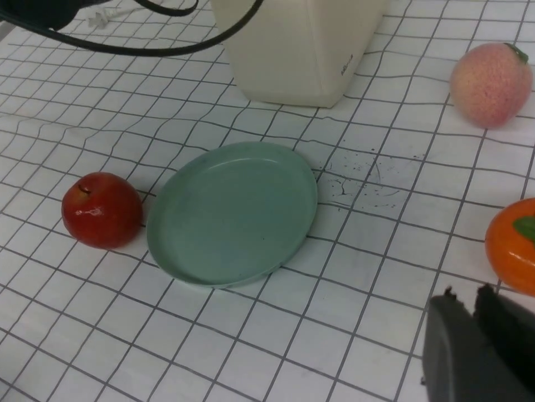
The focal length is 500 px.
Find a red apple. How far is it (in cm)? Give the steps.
Pixel: (101, 205)
Edge pixels: (61, 210), (142, 210)
Span in the image = 142 - 61 = 81 px
Actual span ~ 8.1 cm
Distance = focal length * actual span / span in the image = 500 * 8.1 / 81 = 50.0 cm
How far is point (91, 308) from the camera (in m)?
0.518
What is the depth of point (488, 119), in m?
0.488
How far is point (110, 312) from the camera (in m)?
0.509
